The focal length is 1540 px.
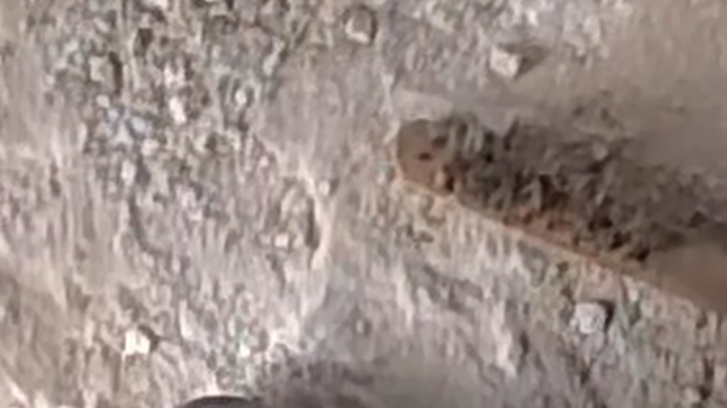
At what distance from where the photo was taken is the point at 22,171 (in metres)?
0.738

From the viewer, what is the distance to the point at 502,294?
0.682 m

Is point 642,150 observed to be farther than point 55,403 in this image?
No

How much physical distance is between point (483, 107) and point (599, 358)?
0.403 feet

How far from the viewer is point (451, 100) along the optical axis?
68.5 cm

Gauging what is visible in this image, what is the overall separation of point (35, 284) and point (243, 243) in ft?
0.349

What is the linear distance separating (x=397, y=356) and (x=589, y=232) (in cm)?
11.0

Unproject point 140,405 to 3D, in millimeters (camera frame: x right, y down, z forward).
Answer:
(-102, 93, 723)

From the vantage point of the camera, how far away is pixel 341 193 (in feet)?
2.281

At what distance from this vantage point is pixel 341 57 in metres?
0.690

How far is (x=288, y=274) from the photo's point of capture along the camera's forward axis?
2.297 feet

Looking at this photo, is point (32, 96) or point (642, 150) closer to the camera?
point (642, 150)

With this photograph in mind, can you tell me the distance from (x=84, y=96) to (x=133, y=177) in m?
0.044

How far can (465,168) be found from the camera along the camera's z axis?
0.645 metres

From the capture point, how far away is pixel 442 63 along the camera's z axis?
68.5 cm

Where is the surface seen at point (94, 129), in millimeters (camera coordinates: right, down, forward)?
(-124, -35, 725)

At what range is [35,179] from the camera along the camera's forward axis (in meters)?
0.737

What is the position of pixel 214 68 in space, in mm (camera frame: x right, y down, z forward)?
(-67, -61, 702)

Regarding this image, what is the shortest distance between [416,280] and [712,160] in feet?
0.461

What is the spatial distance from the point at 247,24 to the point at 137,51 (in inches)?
2.18
